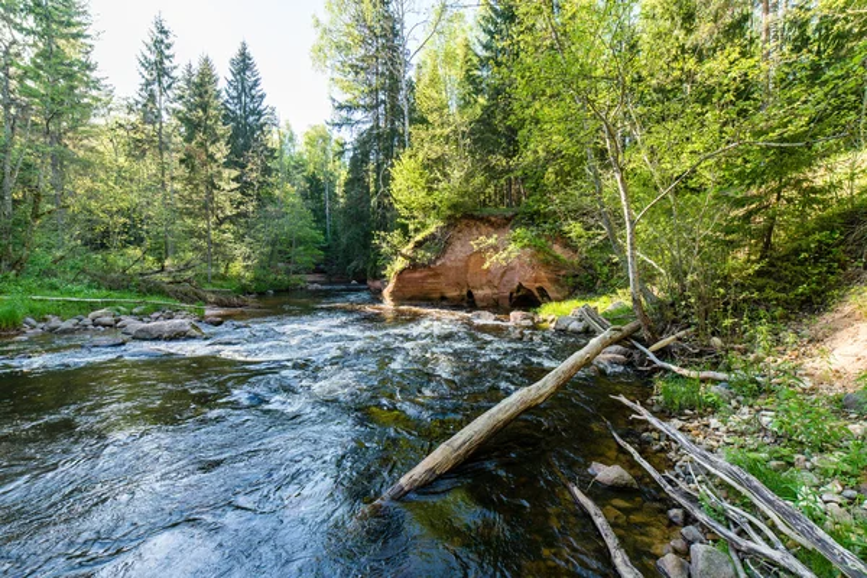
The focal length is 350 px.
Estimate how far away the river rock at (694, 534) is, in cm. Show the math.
Endpoints: (685, 525), (702, 543)
Physical span ≈ 18.9 cm
Apparent span = √((702 - 685)² + (543 - 525)²) = 25 px
Distance = focal length · physical span / apparent span = 350 · 18.9 / 25 = 264.6 cm
